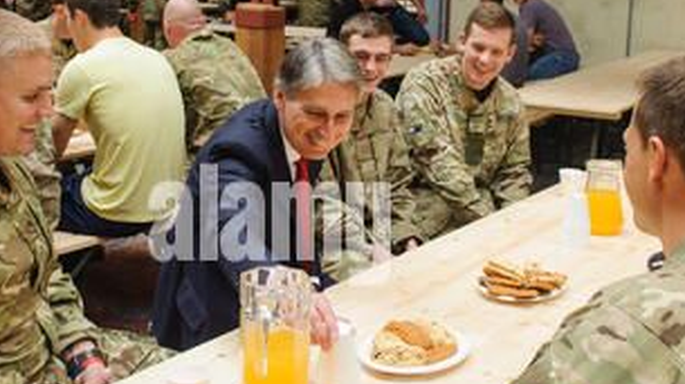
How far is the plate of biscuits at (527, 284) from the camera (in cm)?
243.8
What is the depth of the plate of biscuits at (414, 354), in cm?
204.7
